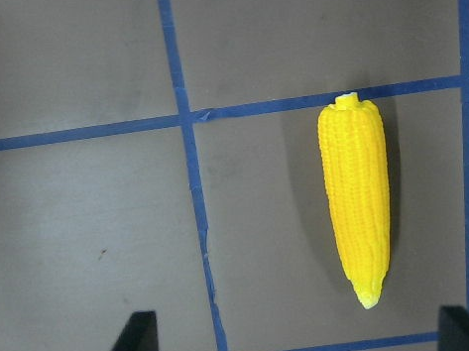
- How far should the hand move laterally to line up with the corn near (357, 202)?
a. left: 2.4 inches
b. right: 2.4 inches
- b
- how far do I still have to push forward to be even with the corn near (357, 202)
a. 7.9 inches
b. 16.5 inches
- a
